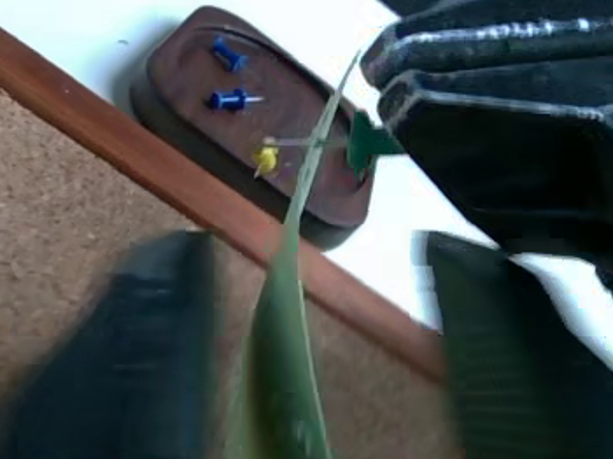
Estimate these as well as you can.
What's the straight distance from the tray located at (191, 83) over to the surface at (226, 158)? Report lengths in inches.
About 1.3 in
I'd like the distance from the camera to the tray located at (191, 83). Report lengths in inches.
About 9.1 in
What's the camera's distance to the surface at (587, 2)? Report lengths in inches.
About 3.0 in
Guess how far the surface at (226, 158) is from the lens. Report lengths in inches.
About 8.5 in
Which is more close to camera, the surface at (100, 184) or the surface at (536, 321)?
The surface at (536, 321)
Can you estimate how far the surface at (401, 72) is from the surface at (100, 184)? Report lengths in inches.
About 4.6 in
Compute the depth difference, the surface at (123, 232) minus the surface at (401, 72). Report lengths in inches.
About 3.7 in
